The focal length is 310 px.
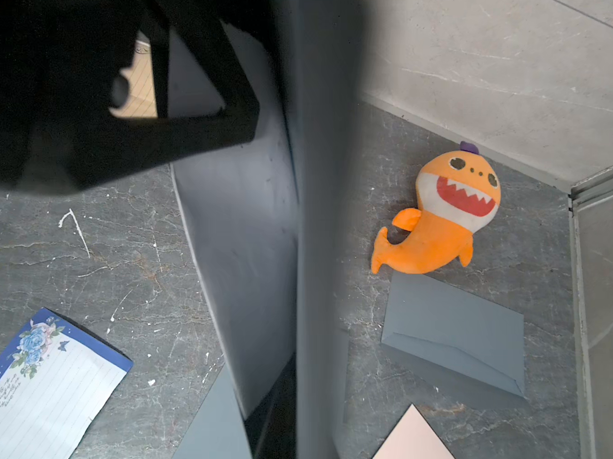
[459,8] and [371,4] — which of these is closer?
[459,8]

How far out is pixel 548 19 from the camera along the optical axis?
1.322ft

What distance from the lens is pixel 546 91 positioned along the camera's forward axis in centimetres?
48.7

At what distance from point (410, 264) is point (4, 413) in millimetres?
492

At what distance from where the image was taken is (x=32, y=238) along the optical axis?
1.216ft

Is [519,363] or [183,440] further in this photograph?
[519,363]

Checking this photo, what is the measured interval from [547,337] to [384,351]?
0.282m

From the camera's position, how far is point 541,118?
529mm

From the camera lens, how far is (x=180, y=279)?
1.294 ft

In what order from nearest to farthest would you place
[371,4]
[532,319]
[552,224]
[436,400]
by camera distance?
1. [436,400]
2. [371,4]
3. [532,319]
4. [552,224]

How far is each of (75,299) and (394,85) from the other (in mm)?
580

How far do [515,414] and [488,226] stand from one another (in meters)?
0.263

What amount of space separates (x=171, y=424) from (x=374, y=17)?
1.919ft

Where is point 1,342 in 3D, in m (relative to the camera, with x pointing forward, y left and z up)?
(0.334, 0.335, -0.115)

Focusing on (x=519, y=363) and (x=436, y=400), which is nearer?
(x=436, y=400)

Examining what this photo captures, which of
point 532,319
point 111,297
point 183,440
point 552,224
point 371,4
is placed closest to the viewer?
point 183,440

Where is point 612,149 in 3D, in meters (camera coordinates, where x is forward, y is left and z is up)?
(0.542, -0.541, 0.134)

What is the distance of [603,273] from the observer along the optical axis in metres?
0.568

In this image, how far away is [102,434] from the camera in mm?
330

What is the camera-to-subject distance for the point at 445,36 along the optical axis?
0.458 metres

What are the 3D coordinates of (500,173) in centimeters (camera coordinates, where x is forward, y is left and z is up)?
(58.0, -36.8, 10.0)

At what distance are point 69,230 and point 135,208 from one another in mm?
78

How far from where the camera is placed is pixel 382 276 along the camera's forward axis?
457mm
